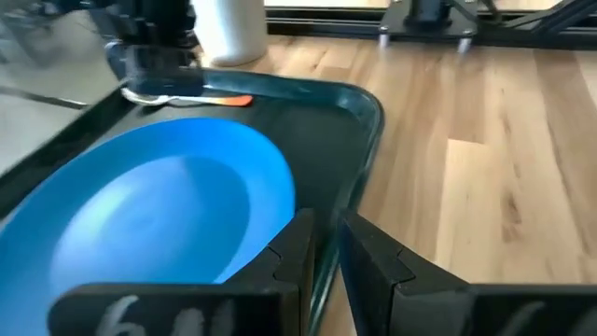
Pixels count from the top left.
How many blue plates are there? There is one blue plate.
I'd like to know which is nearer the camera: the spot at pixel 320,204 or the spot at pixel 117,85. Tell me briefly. That's the spot at pixel 320,204.
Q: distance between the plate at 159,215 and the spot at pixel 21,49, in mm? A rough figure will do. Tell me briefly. My estimate is 3647 millimetres.
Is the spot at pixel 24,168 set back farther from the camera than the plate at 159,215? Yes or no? Yes.
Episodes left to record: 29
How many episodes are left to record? 29 episodes
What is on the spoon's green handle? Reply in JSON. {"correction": "The spoon's handle is not green; its visible end is orange."}
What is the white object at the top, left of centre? It looks like a white cup or similar round container, partly cut off by the top edge.
